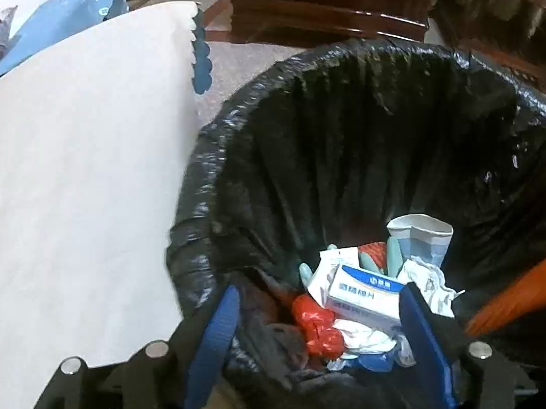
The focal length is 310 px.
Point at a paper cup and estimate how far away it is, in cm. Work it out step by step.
Location: (419, 235)
Edge pixels: (411, 258), (424, 214)
Size in pixels = √((424 - 411)² + (258 - 214)²) = 46 px
Physical size ≈ 6.0 cm
Distance = focal length · physical size / size in pixels = 310 · 6.0 / 46 = 40.4 cm
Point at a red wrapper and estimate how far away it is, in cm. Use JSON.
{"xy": [315, 322], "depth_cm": 31.0}
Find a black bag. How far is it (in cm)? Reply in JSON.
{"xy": [368, 123], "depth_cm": 28.9}
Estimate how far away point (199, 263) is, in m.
0.139
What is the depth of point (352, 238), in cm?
39.7
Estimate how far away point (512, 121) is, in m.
0.248
